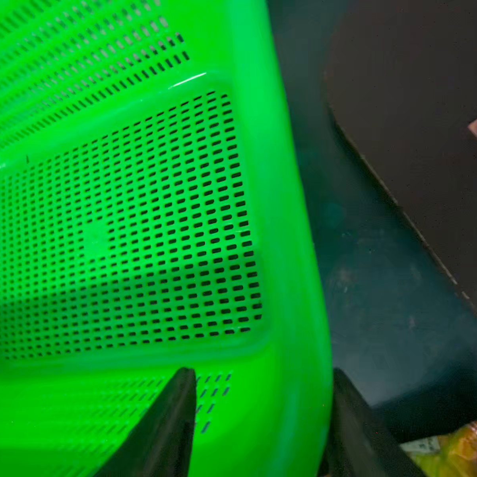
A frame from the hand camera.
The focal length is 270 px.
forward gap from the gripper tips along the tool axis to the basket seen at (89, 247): 140 mm.
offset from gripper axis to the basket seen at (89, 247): 142 mm to the left, then 25 mm down.
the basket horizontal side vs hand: Left.
